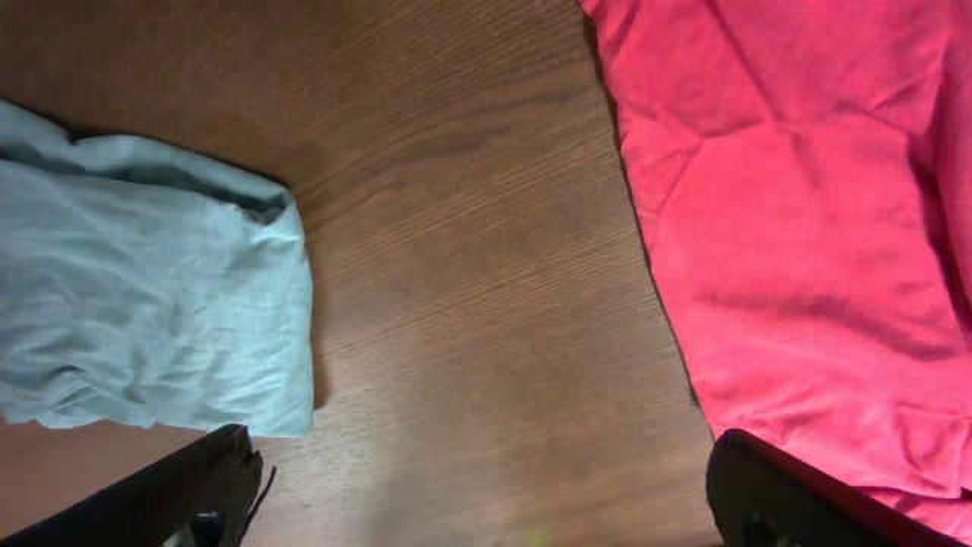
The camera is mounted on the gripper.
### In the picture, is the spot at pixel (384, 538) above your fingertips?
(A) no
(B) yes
(A) no

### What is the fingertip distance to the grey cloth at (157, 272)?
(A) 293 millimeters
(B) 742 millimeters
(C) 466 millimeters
(A) 293 millimeters

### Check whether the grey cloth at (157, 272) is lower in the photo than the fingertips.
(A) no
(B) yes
(A) no

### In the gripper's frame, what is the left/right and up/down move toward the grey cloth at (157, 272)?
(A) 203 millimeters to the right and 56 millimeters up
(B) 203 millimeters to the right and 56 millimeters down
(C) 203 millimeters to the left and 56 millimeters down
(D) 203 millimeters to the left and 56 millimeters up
(C) 203 millimeters to the left and 56 millimeters down

